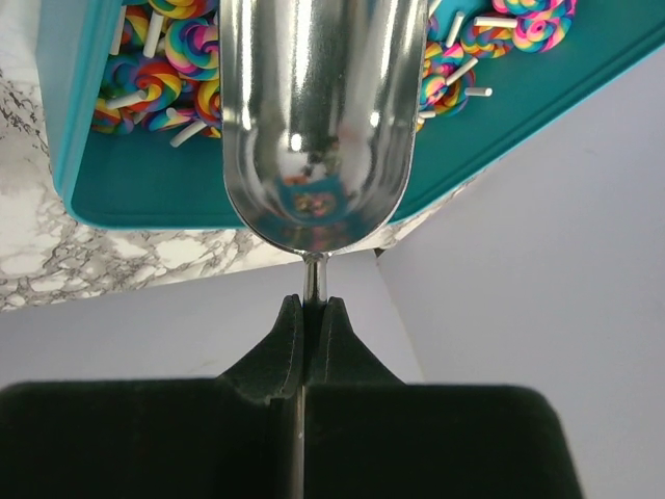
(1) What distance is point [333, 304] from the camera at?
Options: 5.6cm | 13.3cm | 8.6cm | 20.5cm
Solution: 13.3cm
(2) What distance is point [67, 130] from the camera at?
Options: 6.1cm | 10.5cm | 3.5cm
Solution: 10.5cm
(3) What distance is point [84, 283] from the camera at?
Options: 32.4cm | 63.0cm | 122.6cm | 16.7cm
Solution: 32.4cm
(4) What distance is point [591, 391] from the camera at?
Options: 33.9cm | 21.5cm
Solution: 33.9cm
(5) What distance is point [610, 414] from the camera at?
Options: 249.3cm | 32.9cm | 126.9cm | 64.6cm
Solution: 32.9cm
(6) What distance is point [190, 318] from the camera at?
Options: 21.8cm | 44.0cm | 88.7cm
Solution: 44.0cm
